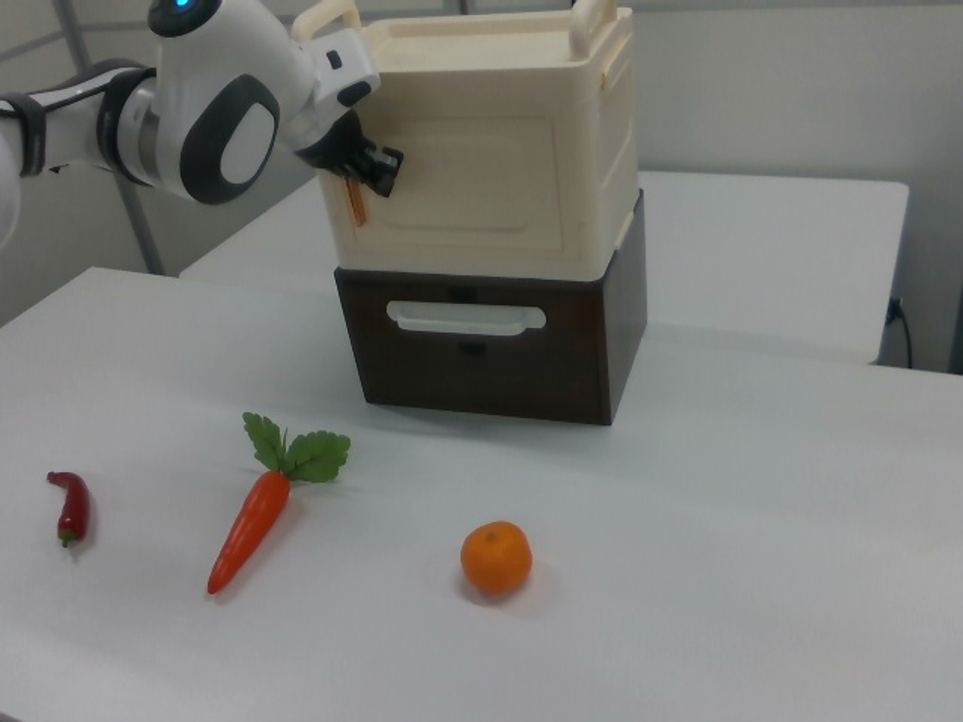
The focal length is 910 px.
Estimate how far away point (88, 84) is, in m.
0.786
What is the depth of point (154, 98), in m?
0.764
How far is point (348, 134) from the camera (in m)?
0.910
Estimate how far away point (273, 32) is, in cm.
77.2
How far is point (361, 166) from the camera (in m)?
0.969
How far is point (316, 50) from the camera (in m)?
0.860
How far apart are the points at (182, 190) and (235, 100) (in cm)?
9.0
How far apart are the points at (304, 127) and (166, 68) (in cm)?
14.5
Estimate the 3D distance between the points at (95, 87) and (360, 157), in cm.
26.1
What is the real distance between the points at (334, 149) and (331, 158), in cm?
1.3
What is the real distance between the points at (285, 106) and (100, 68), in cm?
16.2
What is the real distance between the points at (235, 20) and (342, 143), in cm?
19.3
